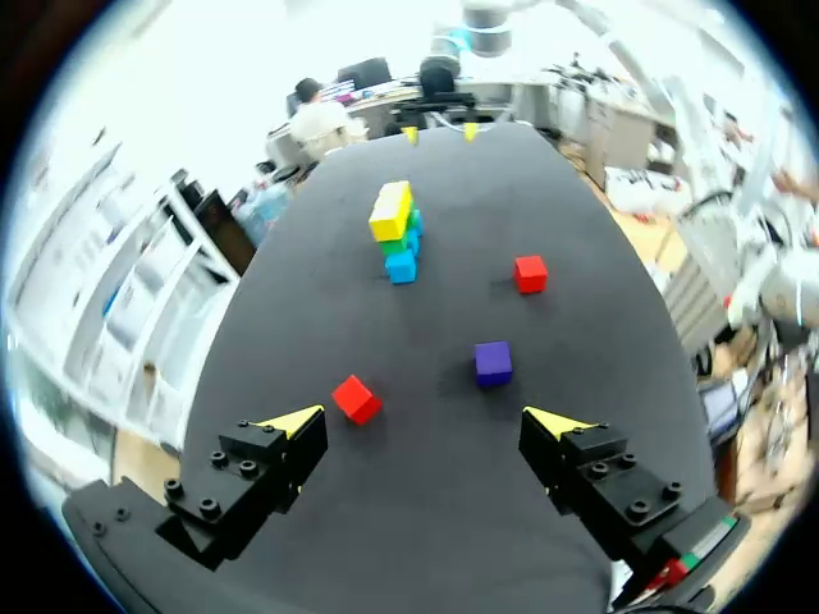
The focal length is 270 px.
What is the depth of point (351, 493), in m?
0.205
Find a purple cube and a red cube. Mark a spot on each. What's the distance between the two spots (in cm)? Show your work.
Purple cube: at (493, 358), depth ≈ 23.0 cm
Red cube: at (356, 402), depth ≈ 23.1 cm
Gap across the image ≈ 12.9 cm
Depth gap = 23.1 − 23.0 = 0.1 cm
Distance = √(gap across the image² + depth gap²) = √(12.9² + 0.1²) = 12.9 cm
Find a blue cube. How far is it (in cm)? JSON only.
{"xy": [399, 262], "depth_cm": 32.3}
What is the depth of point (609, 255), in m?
0.309
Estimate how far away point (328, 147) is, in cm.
175.2
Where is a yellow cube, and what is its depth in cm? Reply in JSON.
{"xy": [393, 204], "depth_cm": 30.3}
